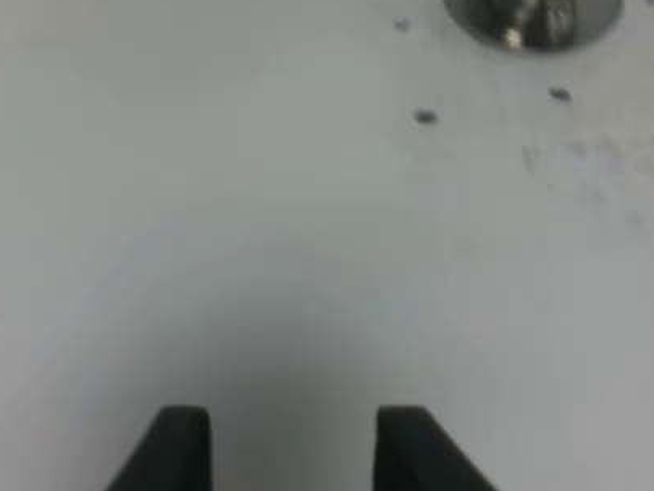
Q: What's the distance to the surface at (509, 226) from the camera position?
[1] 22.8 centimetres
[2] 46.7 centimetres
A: [2]
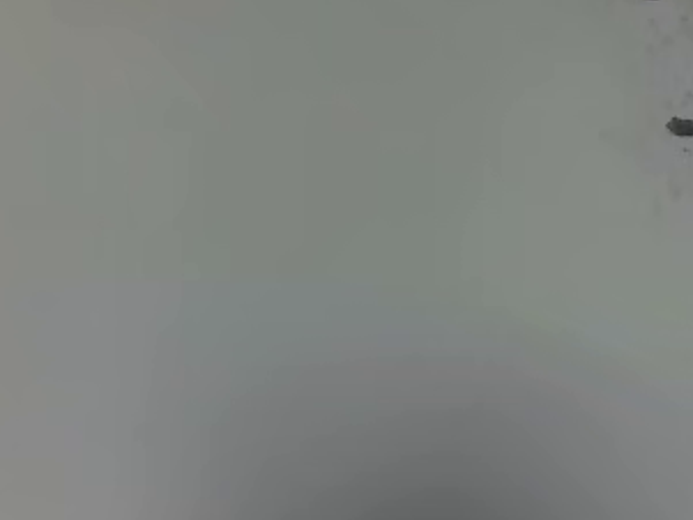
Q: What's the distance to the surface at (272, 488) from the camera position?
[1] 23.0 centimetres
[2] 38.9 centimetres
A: [2]
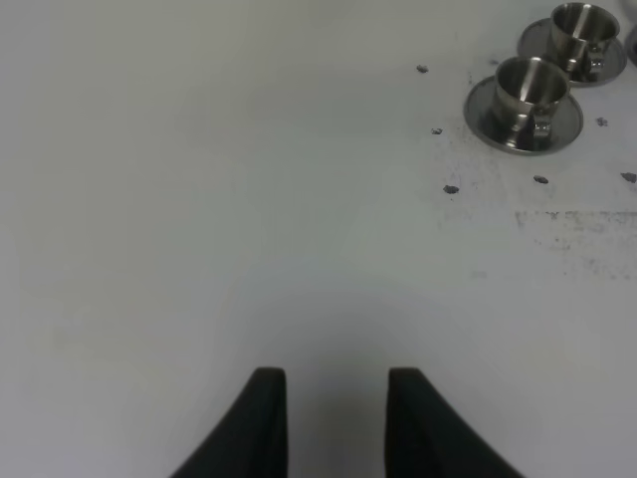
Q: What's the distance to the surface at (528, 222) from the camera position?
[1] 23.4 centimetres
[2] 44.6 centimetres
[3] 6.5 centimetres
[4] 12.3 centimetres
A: [2]
